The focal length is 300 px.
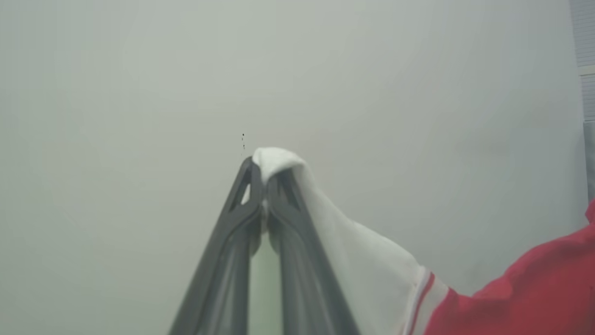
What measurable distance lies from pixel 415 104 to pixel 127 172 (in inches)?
20.94

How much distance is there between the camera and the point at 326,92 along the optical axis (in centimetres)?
52.9

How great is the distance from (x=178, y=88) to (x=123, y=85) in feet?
0.268

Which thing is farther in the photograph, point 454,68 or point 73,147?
point 454,68

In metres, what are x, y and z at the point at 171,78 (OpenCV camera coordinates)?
(-0.198, -0.140, 0.448)

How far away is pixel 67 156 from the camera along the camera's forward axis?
0.426 metres

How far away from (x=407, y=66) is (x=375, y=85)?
79mm

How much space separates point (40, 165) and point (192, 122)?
23.9 centimetres

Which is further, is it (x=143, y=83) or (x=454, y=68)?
(x=454, y=68)

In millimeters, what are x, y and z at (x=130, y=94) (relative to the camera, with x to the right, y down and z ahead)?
(-260, -113, 437)

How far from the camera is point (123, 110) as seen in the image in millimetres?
437

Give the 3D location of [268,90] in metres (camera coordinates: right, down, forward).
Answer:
(-0.048, -0.131, 0.497)

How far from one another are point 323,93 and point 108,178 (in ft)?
1.240

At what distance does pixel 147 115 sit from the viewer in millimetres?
447

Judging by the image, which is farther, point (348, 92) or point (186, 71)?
point (348, 92)

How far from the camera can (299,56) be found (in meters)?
0.502

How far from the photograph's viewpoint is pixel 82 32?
15.96 inches

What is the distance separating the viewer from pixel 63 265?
17.17 inches

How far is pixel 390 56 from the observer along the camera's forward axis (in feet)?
1.842

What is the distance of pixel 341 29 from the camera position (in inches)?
20.56

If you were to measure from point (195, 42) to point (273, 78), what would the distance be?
0.455 feet
